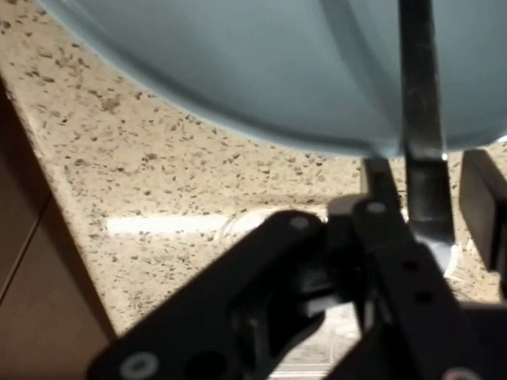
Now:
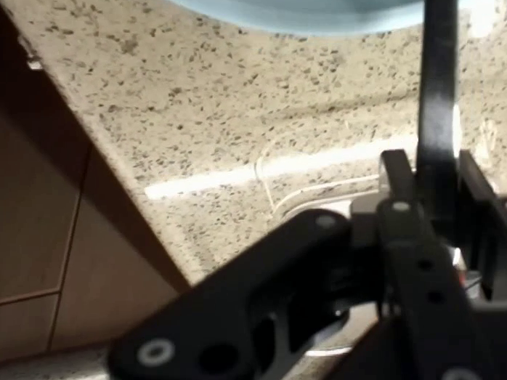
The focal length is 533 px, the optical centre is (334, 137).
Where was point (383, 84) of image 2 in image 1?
hidden
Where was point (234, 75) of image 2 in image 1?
[215, 152]
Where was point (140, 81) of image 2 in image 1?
[115, 140]
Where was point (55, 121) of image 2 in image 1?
hidden
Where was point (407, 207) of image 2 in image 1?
on the gripper
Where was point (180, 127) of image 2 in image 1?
[147, 193]
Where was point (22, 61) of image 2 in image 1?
hidden
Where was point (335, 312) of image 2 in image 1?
on the gripper
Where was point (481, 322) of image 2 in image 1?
on the gripper
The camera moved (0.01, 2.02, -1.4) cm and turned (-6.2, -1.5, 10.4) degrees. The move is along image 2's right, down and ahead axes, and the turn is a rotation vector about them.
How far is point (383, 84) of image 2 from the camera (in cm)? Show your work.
Same point in image 1: hidden, so can't triangulate
Depth by eye ≈ 29.3 cm
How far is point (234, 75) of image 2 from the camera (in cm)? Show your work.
Same point in image 1: (215, 152)
Lens distortion: small
Without the rotation = (215, 152) rotated by (6.2, 1.5, -10.4) degrees = (229, 115)
Shift in y = 115 - 75 = 40 px
Pixels from centre = 115 - 137 = -22 px
Depth = (focal length * move down - pixels from centre * move ahead) / shift = (533 * 2.02 - (-22) * (-1.4)) / 40 = (1076.66 - 30.8) / 40 = 1045.86 / 40 = 26.1 cm
